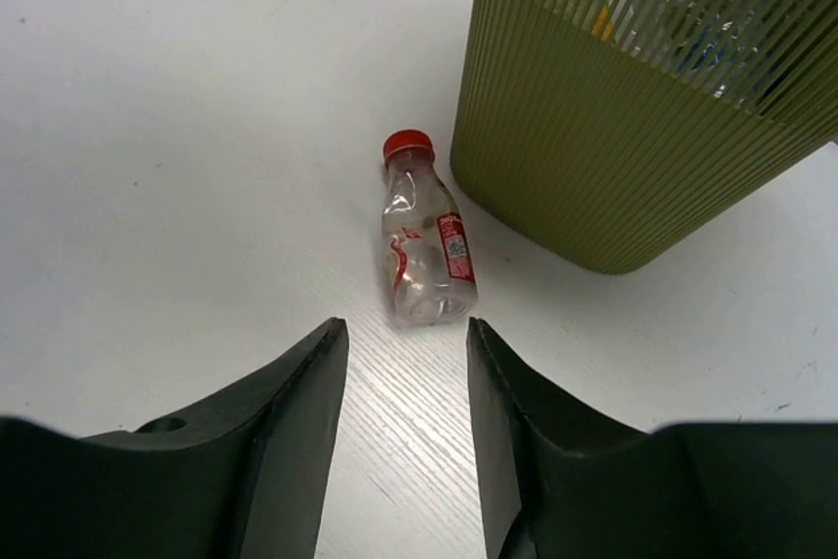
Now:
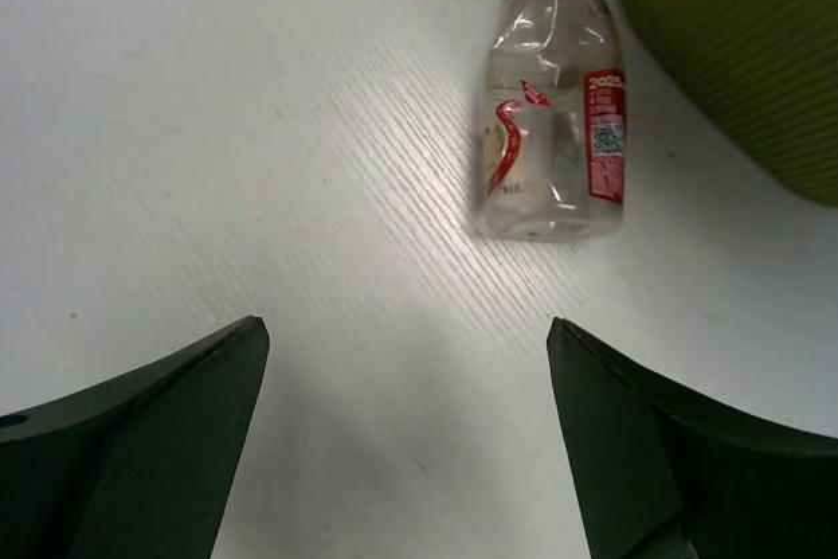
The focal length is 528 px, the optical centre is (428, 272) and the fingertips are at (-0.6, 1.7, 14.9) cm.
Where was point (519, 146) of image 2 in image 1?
[406, 260]
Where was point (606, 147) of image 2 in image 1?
[456, 252]
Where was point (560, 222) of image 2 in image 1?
[442, 300]
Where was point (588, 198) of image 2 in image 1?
[451, 279]
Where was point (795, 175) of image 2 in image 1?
[581, 257]
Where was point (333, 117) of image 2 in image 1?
[293, 271]
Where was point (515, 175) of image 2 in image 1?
[406, 276]
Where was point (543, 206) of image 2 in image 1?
[426, 288]
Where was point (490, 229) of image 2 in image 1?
[404, 319]
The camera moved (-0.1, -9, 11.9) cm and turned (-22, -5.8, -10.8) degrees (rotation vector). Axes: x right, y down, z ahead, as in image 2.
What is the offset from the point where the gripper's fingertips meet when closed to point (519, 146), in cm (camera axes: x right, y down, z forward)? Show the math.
Same point in image 1: (406, 260)
Lens distortion: small
Corrected for the turn = (406, 260) rotated by (22, 5.8, 10.8) degrees = (484, 46)
Shift in y = 46 - 146 = -100 px
Pixels from centre = 46 - 272 = -226 px
Depth = (focal length · move down - pixels from centre · move ahead) / shift = (528 · (-9) - (-226) · 11.9) / (-100) = (-4752 - (-2689.4)) / (-100) = -2062.6 / (-100) = 20.6 cm
Right of the camera = (x - centre x) · depth / focal length = (519 - 428) · 20.6 / 528 = 3.6 cm
Down from the camera = (y - centre y) · depth / focal length = (146 - 272) · 20.6 / 528 = -4.9 cm
From the fingertips = (right, down, depth) - fingertips = (3.6, -4.9, 20.6) - (-0.6, 1.7, 14.9) = (4.2, -6.6, 5.7) cm
Is that point where the fingertips would close? no
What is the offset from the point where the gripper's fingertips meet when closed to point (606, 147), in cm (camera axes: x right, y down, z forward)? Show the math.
Same point in image 1: (456, 252)
Lens distortion: small
Corrected for the turn = (456, 252) rotated by (22, 5.8, 10.8) degrees = (540, 47)
Shift in y = 47 - 147 = -100 px
Pixels from centre = 47 - 272 = -225 px
Depth = (focal length · move down - pixels from centre · move ahead) / shift = (528 · (-9) - (-225) · 11.9) / (-100) = (-4752 - (-2677.5)) / (-100) = -2074.5 / (-100) = 20.7 cm
Right of the camera = (x - centre x) · depth / focal length = (606 - 428) · 20.7 / 528 = 7.0 cm
Down from the camera = (y - centre y) · depth / focal length = (147 - 272) · 20.7 / 528 = -4.9 cm
From the fingertips = (right, down, depth) - fingertips = (7.0, -4.9, 20.7) - (-0.6, 1.7, 14.9) = (7.6, -6.6, 5.8) cm
Is that point where the fingertips would close? no
